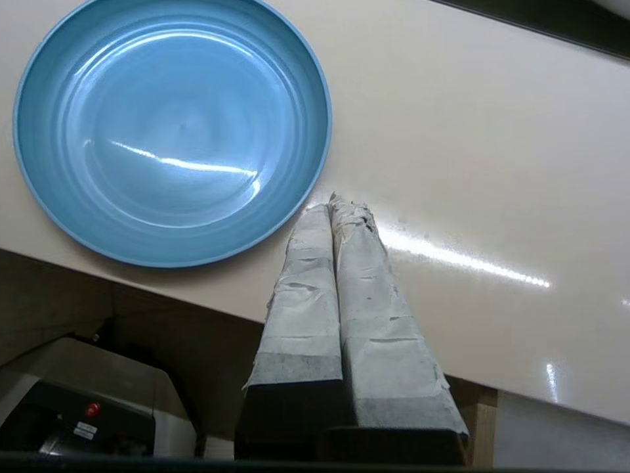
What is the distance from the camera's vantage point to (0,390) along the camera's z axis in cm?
87.7

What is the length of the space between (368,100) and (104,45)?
188 mm

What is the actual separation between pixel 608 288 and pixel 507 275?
0.074 m

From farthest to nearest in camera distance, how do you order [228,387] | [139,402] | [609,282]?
1. [228,387]
2. [139,402]
3. [609,282]

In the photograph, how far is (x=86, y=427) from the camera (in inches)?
34.78

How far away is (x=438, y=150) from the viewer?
1.022 ft

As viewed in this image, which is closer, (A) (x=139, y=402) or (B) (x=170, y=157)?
(B) (x=170, y=157)

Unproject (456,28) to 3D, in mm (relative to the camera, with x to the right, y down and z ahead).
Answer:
(109, -161, 335)

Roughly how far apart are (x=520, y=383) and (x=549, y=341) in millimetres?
36

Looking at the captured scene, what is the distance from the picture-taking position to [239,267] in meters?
0.275

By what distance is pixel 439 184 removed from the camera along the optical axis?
30.6cm

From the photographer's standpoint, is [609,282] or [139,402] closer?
[609,282]

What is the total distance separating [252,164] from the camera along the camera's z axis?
0.950 feet

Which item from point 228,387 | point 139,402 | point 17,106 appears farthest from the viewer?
point 228,387

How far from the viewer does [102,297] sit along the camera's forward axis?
121.0 centimetres

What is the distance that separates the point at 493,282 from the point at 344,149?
0.450 feet

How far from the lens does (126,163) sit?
279mm

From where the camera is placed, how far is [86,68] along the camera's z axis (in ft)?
0.929

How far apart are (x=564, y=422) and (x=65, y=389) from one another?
94.8 centimetres

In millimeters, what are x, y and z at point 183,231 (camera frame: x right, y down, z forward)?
(-85, -3, 270)

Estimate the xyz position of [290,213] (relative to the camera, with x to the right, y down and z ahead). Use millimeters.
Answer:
(-16, -14, 260)

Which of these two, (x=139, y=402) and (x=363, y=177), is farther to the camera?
(x=139, y=402)

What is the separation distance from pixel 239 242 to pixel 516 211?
0.647 feet
